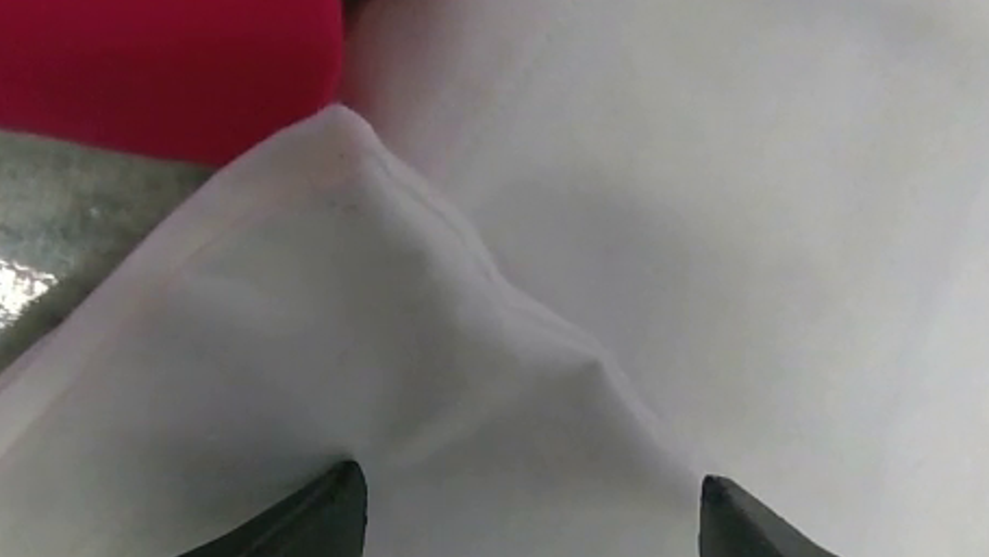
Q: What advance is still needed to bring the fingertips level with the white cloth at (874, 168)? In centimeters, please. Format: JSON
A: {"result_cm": 5.8}
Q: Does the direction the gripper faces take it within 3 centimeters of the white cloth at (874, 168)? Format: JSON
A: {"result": false}
